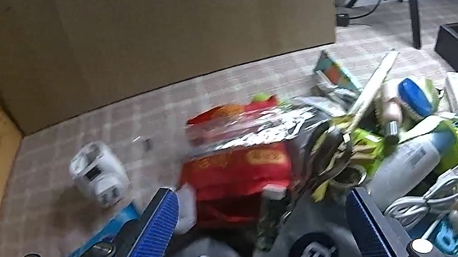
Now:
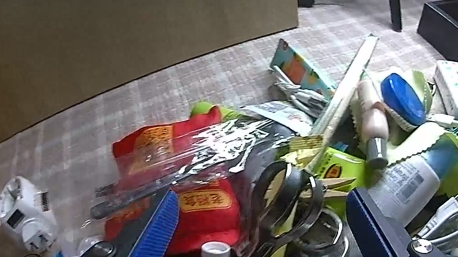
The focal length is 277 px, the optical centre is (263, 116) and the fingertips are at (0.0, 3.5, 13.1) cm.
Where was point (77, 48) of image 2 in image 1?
[152, 45]
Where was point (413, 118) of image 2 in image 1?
[422, 111]
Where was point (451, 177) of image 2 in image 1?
[449, 154]
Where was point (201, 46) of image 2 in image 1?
[256, 53]
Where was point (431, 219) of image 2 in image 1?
[432, 186]
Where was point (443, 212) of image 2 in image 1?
[442, 179]
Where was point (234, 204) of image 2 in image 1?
[288, 160]
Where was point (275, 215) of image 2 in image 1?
[320, 159]
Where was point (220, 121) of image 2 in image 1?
[276, 106]
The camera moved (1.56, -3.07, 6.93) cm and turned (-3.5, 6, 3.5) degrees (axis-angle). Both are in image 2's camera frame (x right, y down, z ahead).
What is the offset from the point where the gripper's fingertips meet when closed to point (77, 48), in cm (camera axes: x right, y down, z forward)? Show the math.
In image 1: (152, 45)
Lens distortion: too large to triangulate
Estimated depth: about 24.8 cm
Right of the camera: about -20.4 cm
Down from the camera: about -7.5 cm
Offset = (right, down, depth) - fingertips = (-20.4, -7.5, 24.8) - (0.0, 3.5, 13.1) = (-20.4, -11.0, 11.7) cm
Would closing now pinch that exact spot? no
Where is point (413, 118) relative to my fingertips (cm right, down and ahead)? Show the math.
In image 1: (422, 111)
Lens distortion: too large to triangulate
Estimated depth: about 18.5 cm
Right of the camera: about 11.2 cm
Down from the camera: about 0.2 cm
Offset = (right, down, depth) - fingertips = (11.2, 0.2, 18.5) - (0.0, 3.5, 13.1) = (11.2, -3.3, 5.4) cm
Would closing now pinch that exact spot? no
